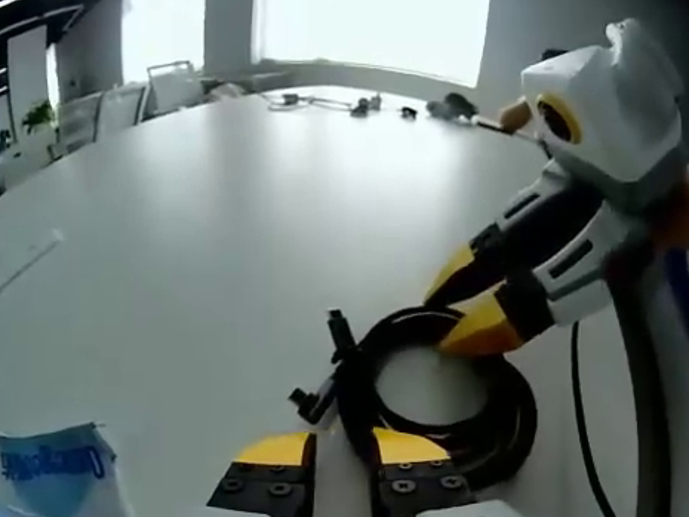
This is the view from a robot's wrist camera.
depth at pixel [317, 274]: 22.9 cm.
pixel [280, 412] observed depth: 13.9 cm.
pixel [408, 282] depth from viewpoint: 23.1 cm.
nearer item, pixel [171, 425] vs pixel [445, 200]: Pixel [171, 425].
